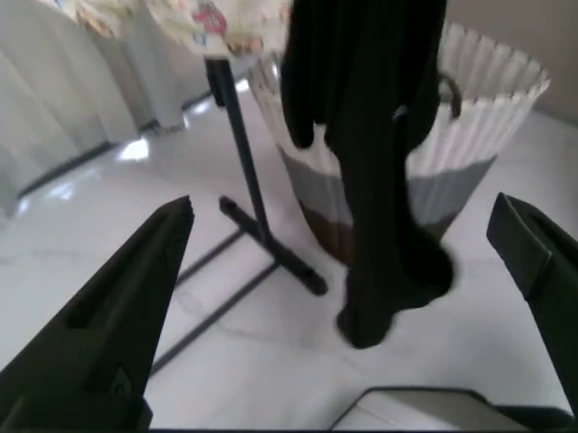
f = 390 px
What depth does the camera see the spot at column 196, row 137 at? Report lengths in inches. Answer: 51.8
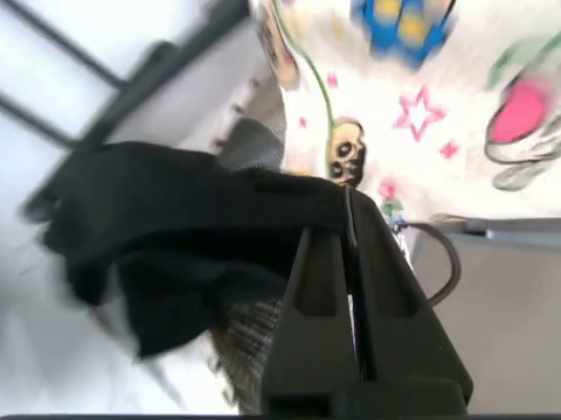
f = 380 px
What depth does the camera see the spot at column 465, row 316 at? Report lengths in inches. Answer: 40.7
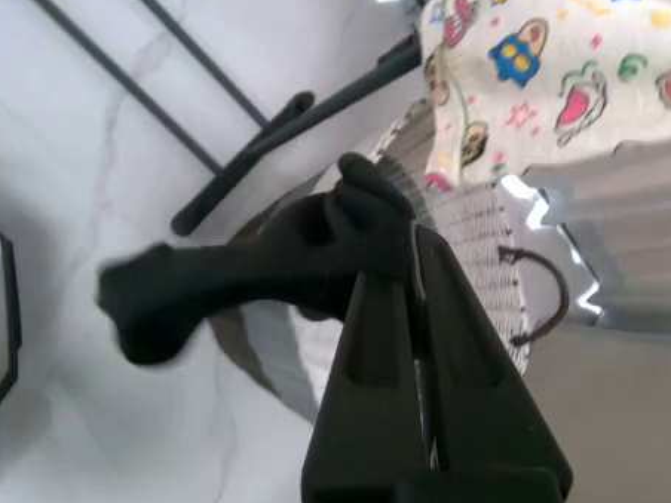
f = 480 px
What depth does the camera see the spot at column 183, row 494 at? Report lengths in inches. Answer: 33.8
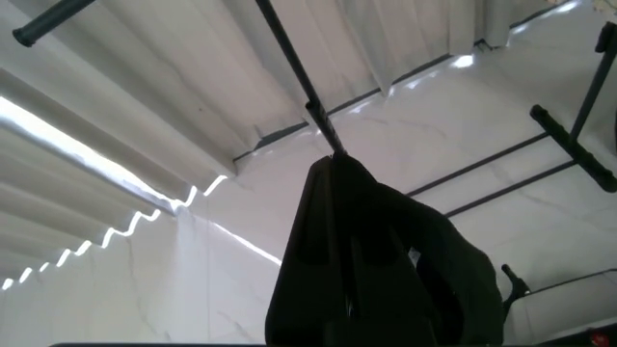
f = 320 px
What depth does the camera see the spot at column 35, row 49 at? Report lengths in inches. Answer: 39.6
